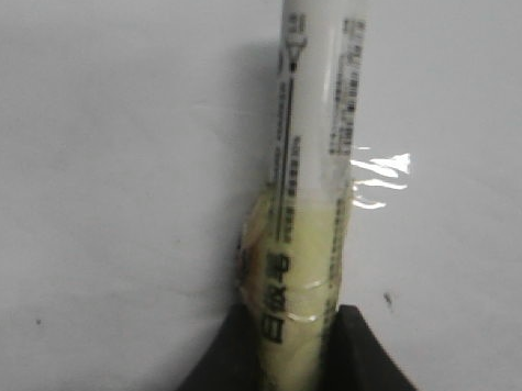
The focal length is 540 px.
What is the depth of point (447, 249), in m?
0.139
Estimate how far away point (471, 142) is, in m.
0.136
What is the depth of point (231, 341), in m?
0.095
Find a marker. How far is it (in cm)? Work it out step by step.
Pixel: (296, 227)
Edges: (256, 206), (346, 218)
Apparent span = √((346 - 256)² + (218 - 206)²) = 91 px
True span ≈ 2.0 cm
Distance from the camera = focal length · true span / apparent span = 540 · 2.0 / 91 = 11.9 cm
